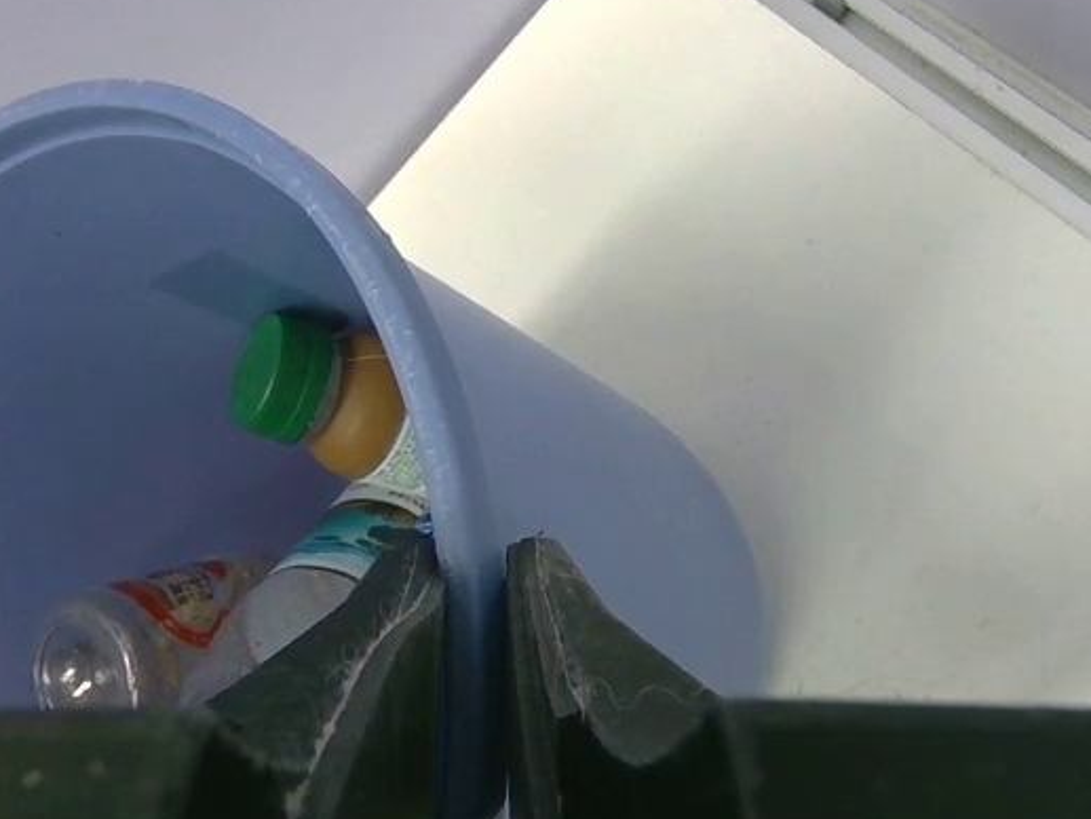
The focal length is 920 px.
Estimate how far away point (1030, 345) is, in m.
0.35
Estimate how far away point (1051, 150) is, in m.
0.37
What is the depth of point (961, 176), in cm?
37.2
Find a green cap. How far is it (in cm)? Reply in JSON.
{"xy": [285, 357], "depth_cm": 29.5}
